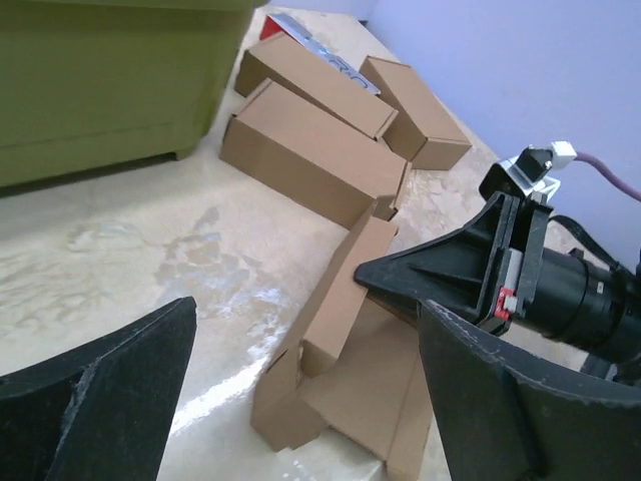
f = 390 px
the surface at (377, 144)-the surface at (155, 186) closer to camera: the surface at (155, 186)
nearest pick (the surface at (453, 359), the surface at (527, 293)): the surface at (453, 359)
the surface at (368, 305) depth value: 14.2 in
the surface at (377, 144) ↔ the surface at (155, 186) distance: 9.2 in
